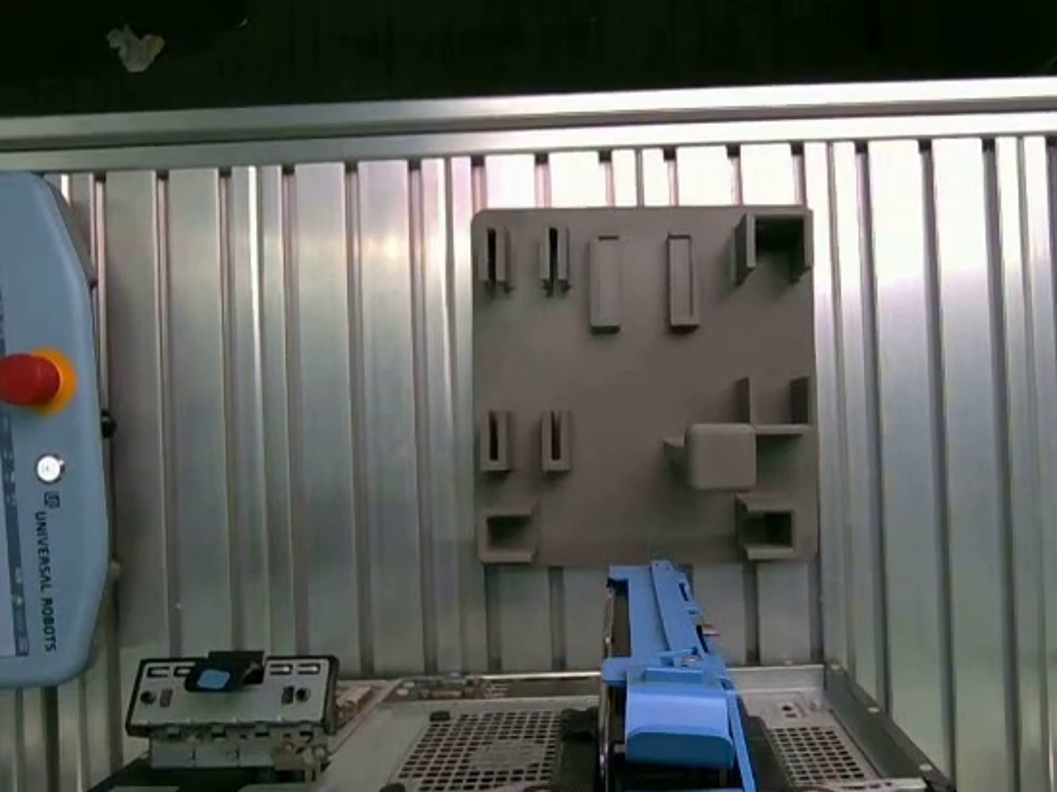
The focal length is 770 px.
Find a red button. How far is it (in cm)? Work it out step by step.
Pixel: (27, 376)
Endpoints: (30, 355), (30, 405)
Size in pixels = 405 - 355 = 50 px
Physical size: about 2.7 cm
Distance = focal length * physical size / size in pixels = 770 * 2.7 / 50 = 41.6 cm
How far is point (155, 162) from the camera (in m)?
0.470
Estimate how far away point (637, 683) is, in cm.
13.7
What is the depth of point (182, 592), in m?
0.469
